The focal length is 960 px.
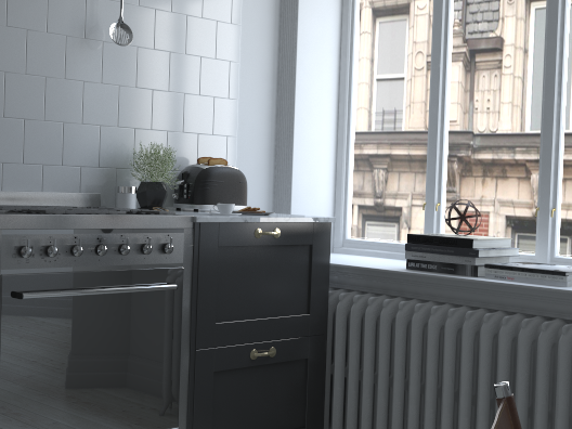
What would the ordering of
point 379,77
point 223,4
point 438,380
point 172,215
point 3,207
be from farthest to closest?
point 379,77 > point 223,4 > point 438,380 > point 172,215 > point 3,207

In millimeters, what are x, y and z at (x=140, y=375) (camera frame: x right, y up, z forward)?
(-495, -546, 3266)

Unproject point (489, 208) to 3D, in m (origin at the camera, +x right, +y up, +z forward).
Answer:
(0.87, 0.03, 4.10)

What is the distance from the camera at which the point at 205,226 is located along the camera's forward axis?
343 cm

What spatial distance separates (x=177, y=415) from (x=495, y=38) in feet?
6.74

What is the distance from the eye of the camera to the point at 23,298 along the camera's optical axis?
2.91 meters

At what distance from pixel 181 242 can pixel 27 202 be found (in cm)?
66

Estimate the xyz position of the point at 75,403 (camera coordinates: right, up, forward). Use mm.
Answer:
(-678, -608, 3092)

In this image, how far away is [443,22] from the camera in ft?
13.9

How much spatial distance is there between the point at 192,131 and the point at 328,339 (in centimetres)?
107

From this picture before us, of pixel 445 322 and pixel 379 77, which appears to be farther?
pixel 379 77

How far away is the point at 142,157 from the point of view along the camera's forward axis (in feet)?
12.5

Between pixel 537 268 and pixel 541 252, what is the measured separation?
41 cm

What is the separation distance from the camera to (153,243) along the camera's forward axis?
10.8 feet

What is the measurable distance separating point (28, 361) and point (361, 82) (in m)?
2.29

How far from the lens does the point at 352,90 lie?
15.2 ft

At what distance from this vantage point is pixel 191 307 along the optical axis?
11.2ft

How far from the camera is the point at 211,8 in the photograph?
4197 mm

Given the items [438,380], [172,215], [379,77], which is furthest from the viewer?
[379,77]

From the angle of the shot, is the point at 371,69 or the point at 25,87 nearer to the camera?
the point at 25,87

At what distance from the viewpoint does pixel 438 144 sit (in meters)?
4.25

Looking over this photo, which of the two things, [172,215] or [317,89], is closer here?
[172,215]

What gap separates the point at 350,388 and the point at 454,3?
5.70 ft
